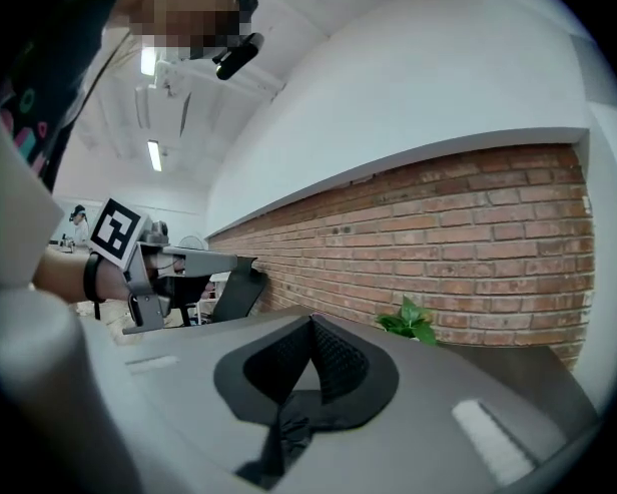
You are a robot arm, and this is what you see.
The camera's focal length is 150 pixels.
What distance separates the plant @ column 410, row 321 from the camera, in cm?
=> 33.4 centimetres
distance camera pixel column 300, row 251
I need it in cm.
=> 92.8 centimetres
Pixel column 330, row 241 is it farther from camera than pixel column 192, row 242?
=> no
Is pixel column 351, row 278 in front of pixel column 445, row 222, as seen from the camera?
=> no
